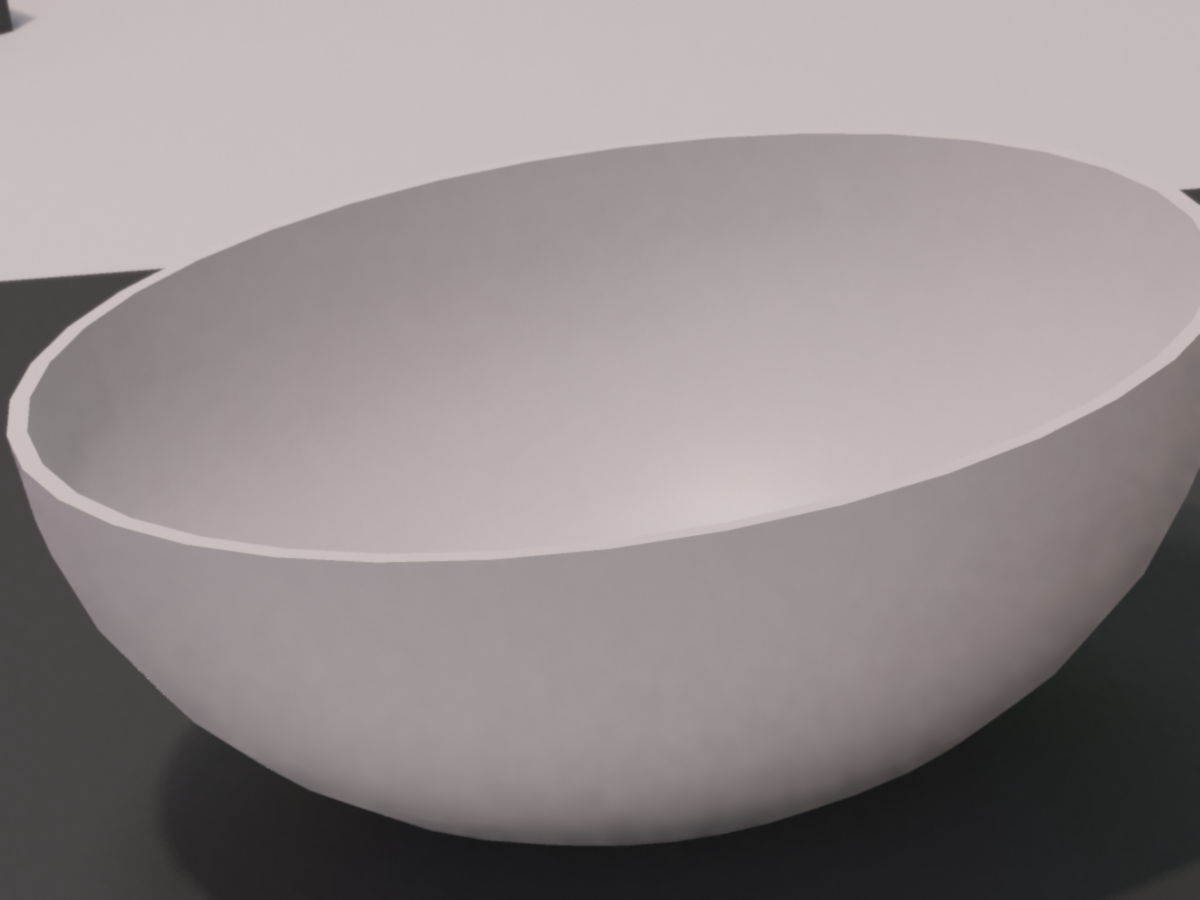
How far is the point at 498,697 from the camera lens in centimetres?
73.1

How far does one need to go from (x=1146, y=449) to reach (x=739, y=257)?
14.6 centimetres

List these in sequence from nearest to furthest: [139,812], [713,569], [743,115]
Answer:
[713,569] < [139,812] < [743,115]

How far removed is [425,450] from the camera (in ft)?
2.879

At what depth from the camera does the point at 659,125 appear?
44.37 inches

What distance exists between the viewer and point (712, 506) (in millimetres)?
875

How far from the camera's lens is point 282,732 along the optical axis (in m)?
0.756

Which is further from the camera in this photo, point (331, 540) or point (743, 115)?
point (743, 115)

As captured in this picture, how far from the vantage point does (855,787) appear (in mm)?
771

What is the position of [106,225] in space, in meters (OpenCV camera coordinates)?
(-0.102, -0.047, 1.115)

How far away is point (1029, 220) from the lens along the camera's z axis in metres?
0.857

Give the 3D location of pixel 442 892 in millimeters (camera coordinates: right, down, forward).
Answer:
(-23, 64, 782)

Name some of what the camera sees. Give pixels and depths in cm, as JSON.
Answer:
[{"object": "bowl", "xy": [627, 418], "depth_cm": 88.4}]

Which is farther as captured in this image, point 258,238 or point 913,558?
point 258,238

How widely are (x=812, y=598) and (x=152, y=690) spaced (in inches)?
7.05

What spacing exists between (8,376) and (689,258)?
0.193 m

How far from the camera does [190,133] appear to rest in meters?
1.170

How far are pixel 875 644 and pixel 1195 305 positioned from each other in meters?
0.105
